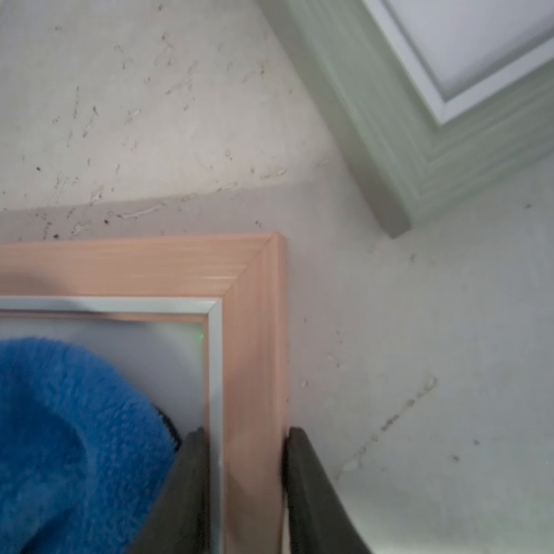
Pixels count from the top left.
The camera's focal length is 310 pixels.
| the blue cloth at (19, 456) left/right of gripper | Left. |
